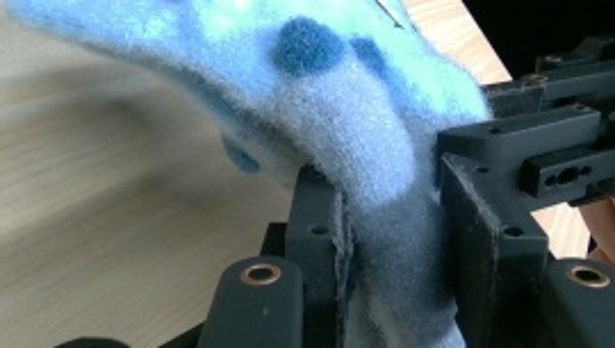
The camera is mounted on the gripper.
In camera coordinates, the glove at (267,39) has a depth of 9cm.
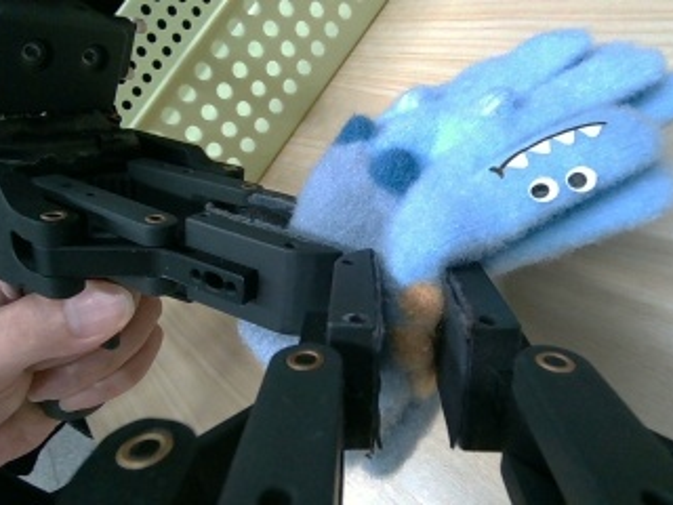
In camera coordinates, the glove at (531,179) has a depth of 8cm.
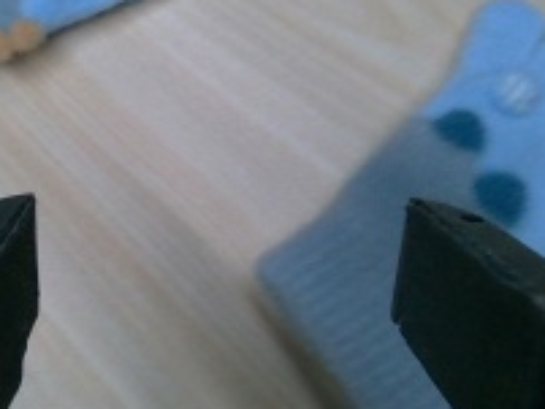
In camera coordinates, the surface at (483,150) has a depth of 16cm.
